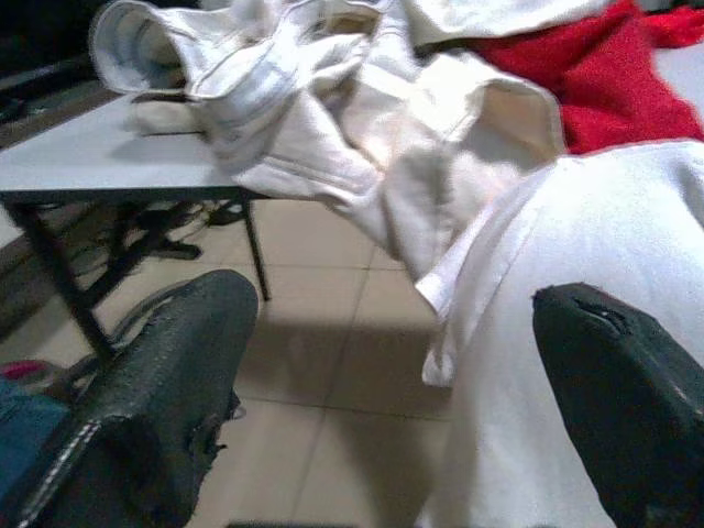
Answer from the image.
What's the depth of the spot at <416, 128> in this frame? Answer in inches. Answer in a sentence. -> The spot at <416, 128> has a depth from the camera of 13.1 in.
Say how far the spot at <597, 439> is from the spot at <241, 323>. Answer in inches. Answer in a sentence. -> From the spot at <597, 439> to the spot at <241, 323> it is 2.8 in.
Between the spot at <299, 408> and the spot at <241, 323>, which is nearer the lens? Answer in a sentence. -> Of the spot at <241, 323> and the spot at <299, 408>, the one in front from the camera's view is the spot at <241, 323>.
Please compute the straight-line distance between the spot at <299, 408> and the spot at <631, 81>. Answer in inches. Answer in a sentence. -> Measured in 3D, the distance from the spot at <299, 408> to the spot at <631, 81> is 33.7 in.
